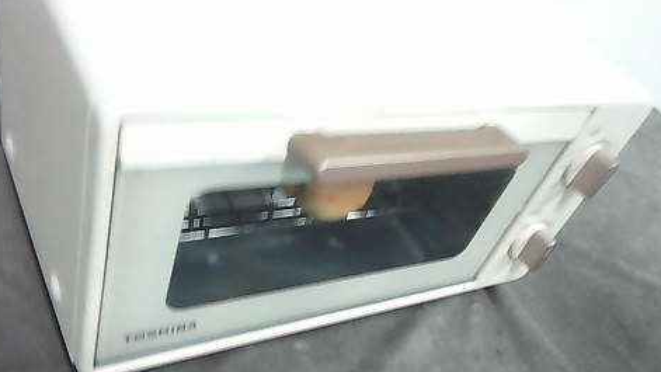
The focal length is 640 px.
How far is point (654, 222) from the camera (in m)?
0.763
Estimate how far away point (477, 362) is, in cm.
49.8
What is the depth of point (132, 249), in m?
0.297
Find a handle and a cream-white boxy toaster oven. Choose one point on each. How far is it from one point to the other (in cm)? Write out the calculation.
Handle: at (350, 157), depth ≈ 28.7 cm
Cream-white boxy toaster oven: at (275, 132), depth ≈ 28.4 cm
Difference in the image plane ≈ 3.5 cm
Depth difference = 28.7 − 28.4 = 0.3 cm
Straight-line distance = √(difference in the image plane² + depth difference²) = √(3.5² + 0.3²) = 3.5 cm
